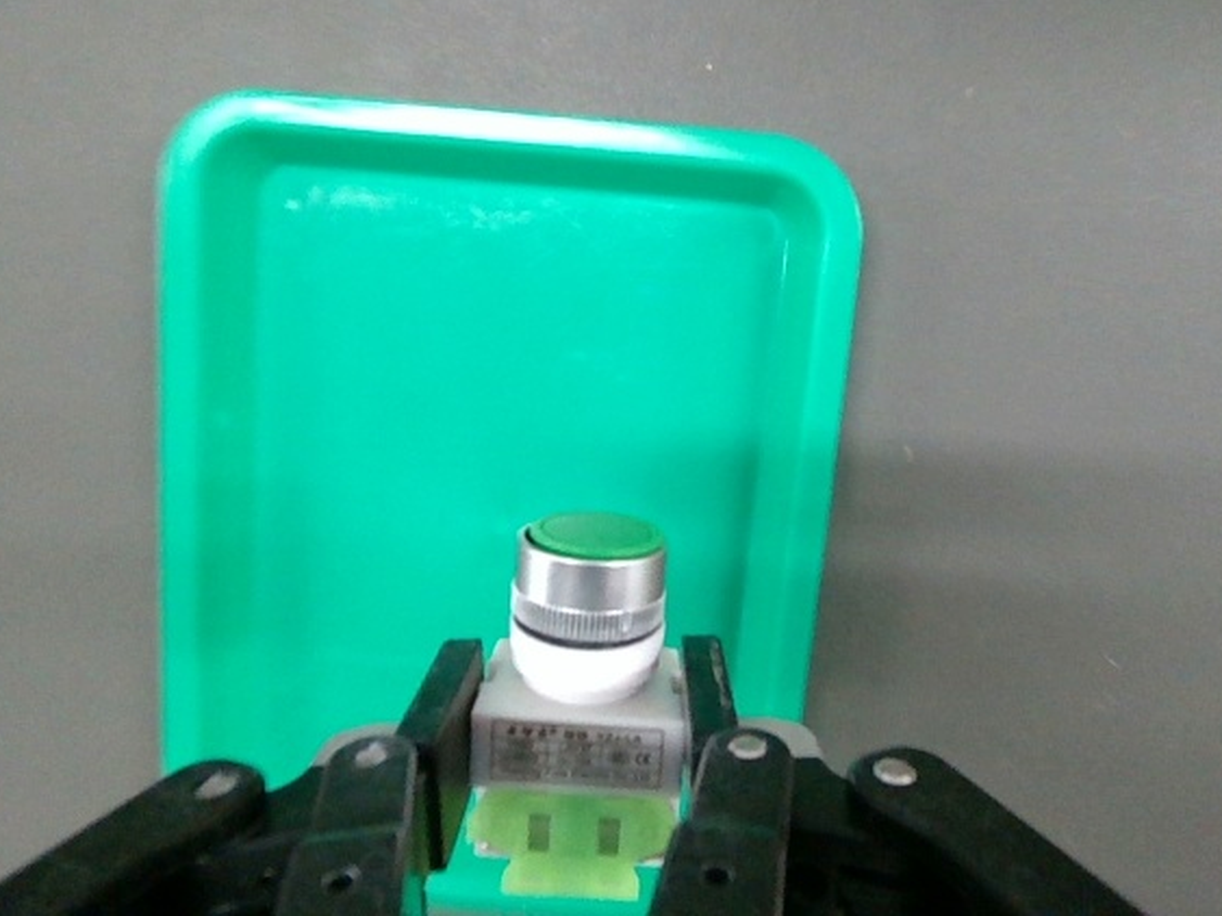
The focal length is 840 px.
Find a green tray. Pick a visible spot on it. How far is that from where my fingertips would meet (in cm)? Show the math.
Where the fingertips would meet: at (583, 722), depth ≈ 16.4 cm
Green tray: at (452, 328), depth ≈ 34.7 cm
Forward = object depth - fingertip depth = 34.7 - 16.4 = 18.3 cm
Right of the fingertips ≈ -6.5 cm
Down from the fingertips ≈ -9.3 cm
Distance = √(forward² + right² + down²) = √(18.3² + (-6.5)² + (-9.3)²) = 21.5 cm
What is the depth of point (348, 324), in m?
0.347
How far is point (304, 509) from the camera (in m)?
0.360
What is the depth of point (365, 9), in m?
0.328
